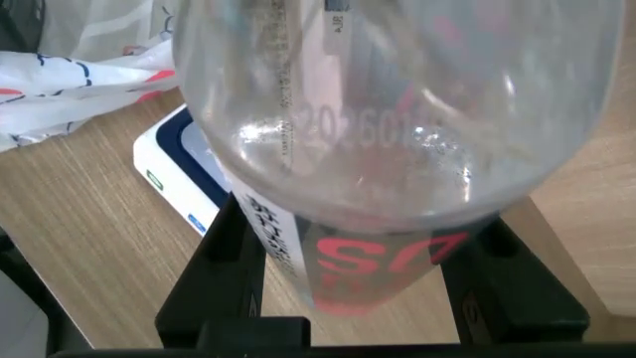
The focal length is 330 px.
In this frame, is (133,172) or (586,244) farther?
(586,244)

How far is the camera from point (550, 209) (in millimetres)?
424

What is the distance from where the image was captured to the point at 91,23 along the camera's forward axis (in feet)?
0.860

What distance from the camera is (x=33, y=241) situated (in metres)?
0.219

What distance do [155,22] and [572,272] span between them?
57.8 cm

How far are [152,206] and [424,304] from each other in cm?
27.5

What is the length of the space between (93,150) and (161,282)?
4.51 inches

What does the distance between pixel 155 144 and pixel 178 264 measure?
0.097 meters

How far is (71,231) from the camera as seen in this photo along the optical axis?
22.9 cm

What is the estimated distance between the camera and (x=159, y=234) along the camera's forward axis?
251 millimetres

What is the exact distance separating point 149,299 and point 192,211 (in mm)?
75

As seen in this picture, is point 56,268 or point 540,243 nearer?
point 56,268

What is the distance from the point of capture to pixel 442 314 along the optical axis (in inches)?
13.31

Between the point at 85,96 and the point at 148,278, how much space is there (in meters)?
0.135

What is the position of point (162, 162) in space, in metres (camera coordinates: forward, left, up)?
(0.214, 0.102, 0.010)

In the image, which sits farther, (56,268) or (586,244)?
(586,244)

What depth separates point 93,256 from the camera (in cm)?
23.1

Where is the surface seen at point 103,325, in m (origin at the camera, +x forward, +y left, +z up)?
(0.223, 0.148, -0.103)

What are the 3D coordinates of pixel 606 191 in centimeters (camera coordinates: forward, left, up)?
(36.5, -33.1, -1.6)

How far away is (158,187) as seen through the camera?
243mm

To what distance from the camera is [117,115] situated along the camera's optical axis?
0.260 meters
